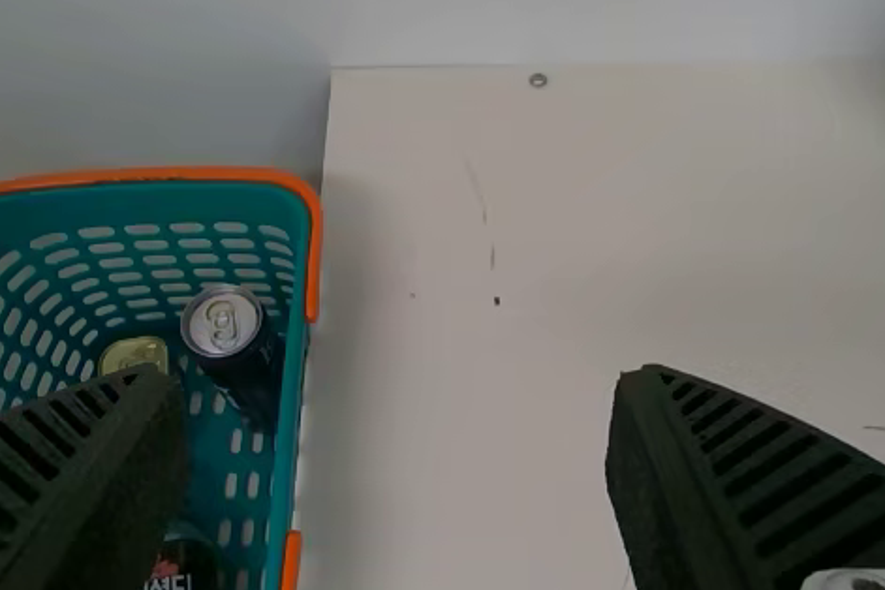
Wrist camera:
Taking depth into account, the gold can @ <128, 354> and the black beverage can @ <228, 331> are 16 cm apart.
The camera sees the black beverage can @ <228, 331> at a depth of 49 cm.
